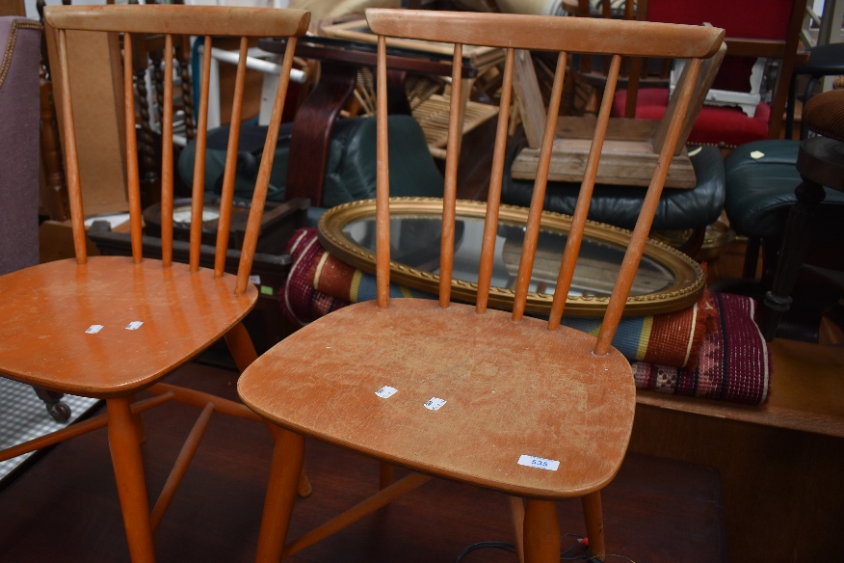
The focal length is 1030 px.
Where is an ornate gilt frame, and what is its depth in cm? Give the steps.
Pixel: (501, 295)
Edges: (319, 228), (703, 286)
Size in the image = √((703 − 319)² + (286 − 228)²) = 388 px
Actual size ≈ 56.6 cm
Distance from the camera = focal length × actual size ÷ size in the image = 1030 × 56.6 ÷ 388 = 150.3 cm
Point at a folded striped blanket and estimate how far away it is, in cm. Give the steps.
Pixel: (647, 340)
Edges: (289, 275), (767, 363)
Size in the image = √((767 − 289)² + (363 − 275)²) = 486 px
Actual size ≈ 66.7 cm
Distance from the camera = focal length × actual size ÷ size in the image = 1030 × 66.7 ÷ 486 = 141.4 cm
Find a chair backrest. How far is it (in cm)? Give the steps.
Pixel: (566, 46)
Edges: (441, 304), (606, 20)
Size in the image = √((606 − 441)² + (304 − 20)²) = 328 px
Actual size ≈ 36.3 cm
Distance from the camera = focal length × actual size ÷ size in the image = 1030 × 36.3 ÷ 328 = 114.0 cm
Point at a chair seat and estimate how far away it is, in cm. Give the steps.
Pixel: (472, 383)
Edges: (252, 365), (631, 420)
Size in the image = √((631 − 252)² + (420 − 365)²) = 383 px
Actual size ≈ 37.9 cm
Distance from the camera = focal length × actual size ÷ size in the image = 1030 × 37.9 ÷ 383 = 101.9 cm
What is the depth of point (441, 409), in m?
0.992
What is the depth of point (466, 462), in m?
0.921
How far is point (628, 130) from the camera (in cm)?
190.3
